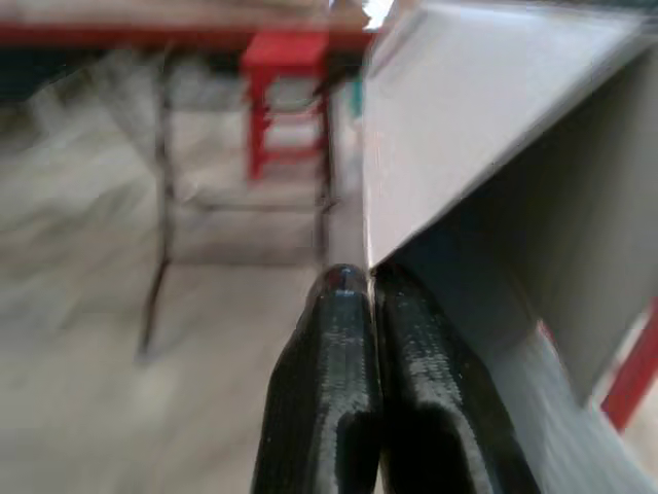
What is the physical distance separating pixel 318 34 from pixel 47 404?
92.7cm

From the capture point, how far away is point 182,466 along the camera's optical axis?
791mm

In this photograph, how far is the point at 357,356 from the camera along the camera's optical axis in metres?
0.061

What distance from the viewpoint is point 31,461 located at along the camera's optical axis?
80.9cm

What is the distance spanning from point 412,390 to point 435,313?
15mm

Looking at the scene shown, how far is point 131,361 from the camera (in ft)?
3.092

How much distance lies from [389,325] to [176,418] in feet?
2.987

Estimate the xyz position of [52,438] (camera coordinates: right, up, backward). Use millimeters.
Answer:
(-559, -383, -834)

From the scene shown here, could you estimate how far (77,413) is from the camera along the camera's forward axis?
2.835 ft

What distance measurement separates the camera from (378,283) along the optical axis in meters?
0.081

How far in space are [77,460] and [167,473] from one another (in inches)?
7.23

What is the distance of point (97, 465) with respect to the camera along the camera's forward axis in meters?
0.799

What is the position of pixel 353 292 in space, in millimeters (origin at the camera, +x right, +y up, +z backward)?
(3, -8, -73)

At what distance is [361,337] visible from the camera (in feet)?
0.209

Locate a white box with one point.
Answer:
(484, 154)
